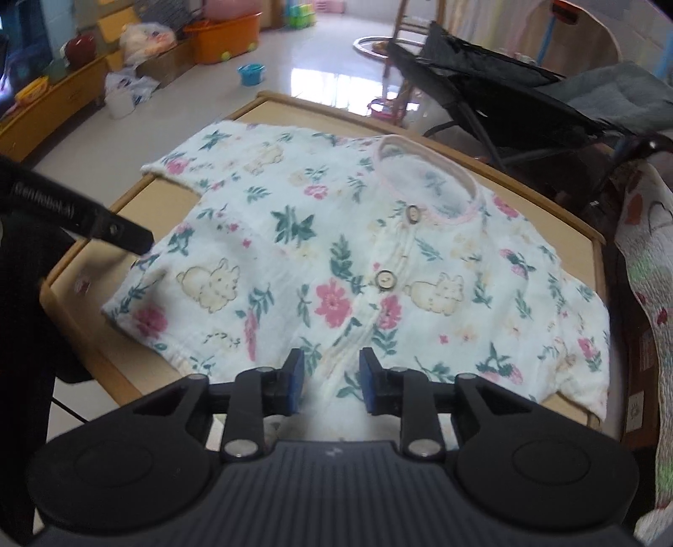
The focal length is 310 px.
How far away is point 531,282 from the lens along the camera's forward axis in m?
0.233

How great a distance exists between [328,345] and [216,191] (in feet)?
0.551

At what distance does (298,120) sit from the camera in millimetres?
347

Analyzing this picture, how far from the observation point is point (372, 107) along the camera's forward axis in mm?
1098

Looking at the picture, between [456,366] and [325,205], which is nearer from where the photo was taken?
[456,366]

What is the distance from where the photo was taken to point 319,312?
8.24 inches

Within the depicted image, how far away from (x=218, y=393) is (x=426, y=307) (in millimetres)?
163

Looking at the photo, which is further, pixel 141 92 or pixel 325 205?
pixel 141 92

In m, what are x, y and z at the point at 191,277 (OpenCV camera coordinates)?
(-0.102, -0.005, 0.208)

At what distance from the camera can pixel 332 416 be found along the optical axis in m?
0.164

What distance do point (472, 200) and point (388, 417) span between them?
0.694 ft

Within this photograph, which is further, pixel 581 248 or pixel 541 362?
pixel 581 248

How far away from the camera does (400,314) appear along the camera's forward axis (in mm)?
211

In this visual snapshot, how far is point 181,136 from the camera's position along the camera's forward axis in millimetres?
1114

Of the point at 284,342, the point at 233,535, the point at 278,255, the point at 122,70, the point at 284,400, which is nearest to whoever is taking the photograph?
the point at 233,535

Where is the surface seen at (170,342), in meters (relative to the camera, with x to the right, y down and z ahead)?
(-0.108, 0.039, 0.185)

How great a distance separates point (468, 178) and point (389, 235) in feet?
0.386

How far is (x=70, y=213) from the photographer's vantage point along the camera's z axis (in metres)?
0.104

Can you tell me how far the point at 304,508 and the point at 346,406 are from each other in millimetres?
136

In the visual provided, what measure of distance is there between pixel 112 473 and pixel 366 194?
0.854 ft

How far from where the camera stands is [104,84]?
1.166 m

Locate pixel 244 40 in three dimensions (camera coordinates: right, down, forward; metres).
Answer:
(-0.622, -1.689, 1.623)

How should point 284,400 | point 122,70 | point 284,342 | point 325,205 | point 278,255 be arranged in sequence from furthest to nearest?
1. point 122,70
2. point 325,205
3. point 278,255
4. point 284,342
5. point 284,400
